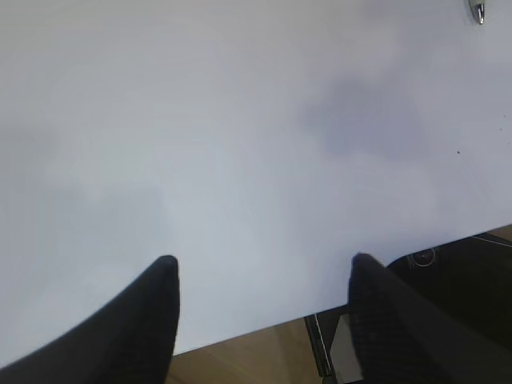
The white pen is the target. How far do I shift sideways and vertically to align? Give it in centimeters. 18.9 cm right and 8.0 cm up should do it.
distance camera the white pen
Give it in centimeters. Depth: 34.4 cm.
